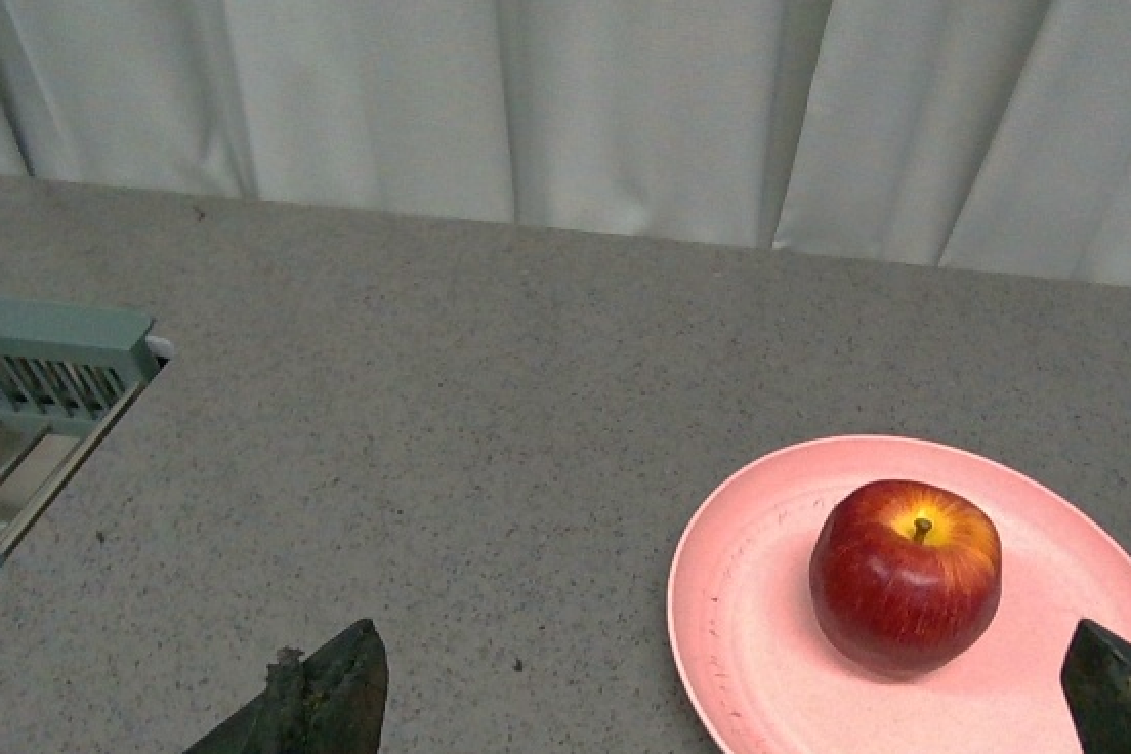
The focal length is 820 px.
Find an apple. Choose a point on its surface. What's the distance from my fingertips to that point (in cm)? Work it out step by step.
Where the fingertips would meet: pixel (724, 648), depth ≈ 10.2 cm
Apple: pixel (904, 578), depth ≈ 31.5 cm
Ahead = object depth − fingertip depth = 31.5 − 10.2 = 21.3 cm
Right of the fingertips ≈ 9.1 cm
Down from the fingertips ≈ 1.2 cm
Distance = √(ahead² + right² + down²) = √(21.3² + 9.1² + 1.2²) = 23.2 cm
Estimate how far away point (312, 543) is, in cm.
41.1
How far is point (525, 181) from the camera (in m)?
0.631
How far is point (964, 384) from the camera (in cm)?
52.7
